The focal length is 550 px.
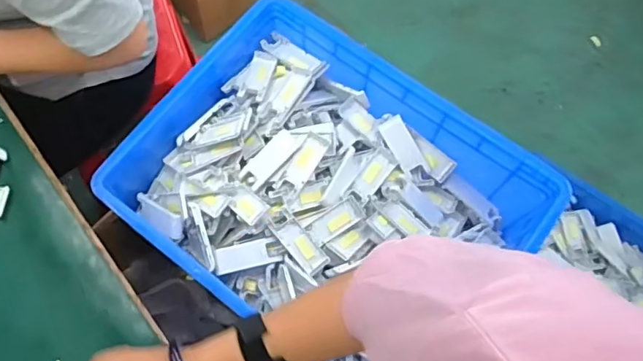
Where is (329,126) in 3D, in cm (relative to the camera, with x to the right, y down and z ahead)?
(1.1, -8.4, 86.6)

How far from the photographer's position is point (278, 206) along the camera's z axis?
0.823 metres

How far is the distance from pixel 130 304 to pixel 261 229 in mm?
236

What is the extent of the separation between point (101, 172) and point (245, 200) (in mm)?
209

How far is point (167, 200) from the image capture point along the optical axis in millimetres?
824

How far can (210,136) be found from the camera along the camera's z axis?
831 millimetres

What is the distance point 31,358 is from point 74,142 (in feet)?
1.403

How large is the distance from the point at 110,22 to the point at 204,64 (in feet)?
0.593

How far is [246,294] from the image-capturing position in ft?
2.714

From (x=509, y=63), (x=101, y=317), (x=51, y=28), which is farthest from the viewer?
(x=509, y=63)

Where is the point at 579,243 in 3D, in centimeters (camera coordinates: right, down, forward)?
(60.3, 15.1, 131.2)

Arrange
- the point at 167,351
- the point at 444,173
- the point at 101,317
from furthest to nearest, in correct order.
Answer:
the point at 444,173 → the point at 101,317 → the point at 167,351

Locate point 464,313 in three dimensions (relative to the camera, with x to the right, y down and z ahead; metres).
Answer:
(0.064, 0.060, 0.247)

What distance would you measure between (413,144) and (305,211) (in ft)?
0.666

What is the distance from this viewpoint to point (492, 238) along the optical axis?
87.0 centimetres

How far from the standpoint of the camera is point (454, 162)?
876 millimetres

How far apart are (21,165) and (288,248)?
0.379m

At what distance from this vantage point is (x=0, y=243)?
0.655 meters

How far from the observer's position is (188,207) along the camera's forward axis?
0.793 m

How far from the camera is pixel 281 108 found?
854 mm

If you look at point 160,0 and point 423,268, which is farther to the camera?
point 160,0

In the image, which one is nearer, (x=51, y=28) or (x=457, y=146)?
(x=51, y=28)

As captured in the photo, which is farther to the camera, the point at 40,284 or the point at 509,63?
the point at 509,63
